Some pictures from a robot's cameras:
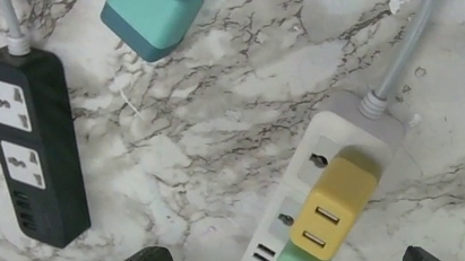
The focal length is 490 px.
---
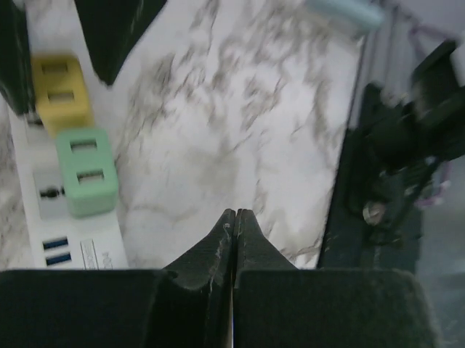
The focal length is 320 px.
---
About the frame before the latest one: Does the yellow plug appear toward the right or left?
right
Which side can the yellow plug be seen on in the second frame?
left
